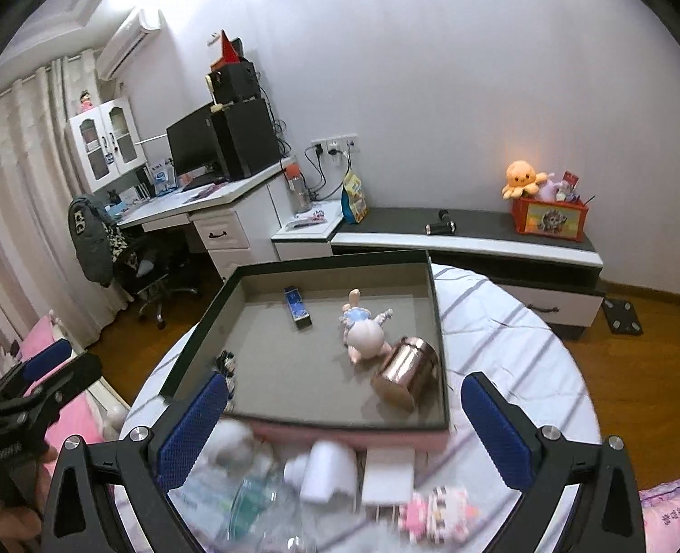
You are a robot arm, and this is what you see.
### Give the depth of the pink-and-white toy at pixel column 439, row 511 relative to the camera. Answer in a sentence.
The z-distance from the camera to the pink-and-white toy at pixel column 439, row 511 is 13.5 cm.

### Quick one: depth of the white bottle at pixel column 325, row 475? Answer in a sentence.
The image puts the white bottle at pixel column 325, row 475 at a depth of 16.2 cm.

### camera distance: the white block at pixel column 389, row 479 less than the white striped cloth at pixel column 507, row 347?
yes

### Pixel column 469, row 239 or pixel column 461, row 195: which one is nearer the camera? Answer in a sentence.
Of the two, pixel column 469, row 239 and pixel column 461, row 195, the one nearest the camera is pixel column 469, row 239.

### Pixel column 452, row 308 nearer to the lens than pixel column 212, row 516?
no

